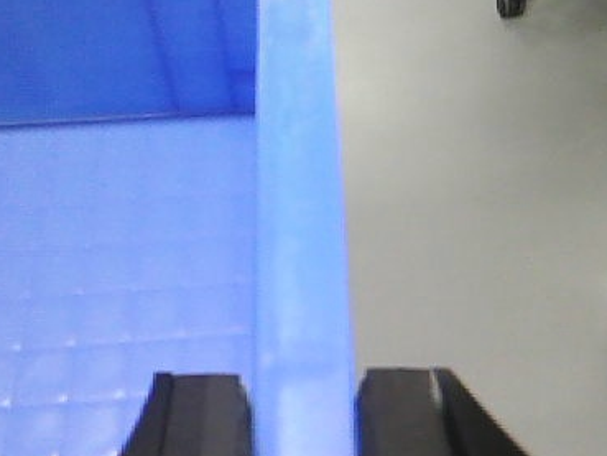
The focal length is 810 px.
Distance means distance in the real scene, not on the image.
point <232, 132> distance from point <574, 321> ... 1051 millimeters.
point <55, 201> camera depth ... 319 millimeters.
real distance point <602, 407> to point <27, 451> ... 1063 millimeters.
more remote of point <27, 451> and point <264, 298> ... Point <27, 451>.
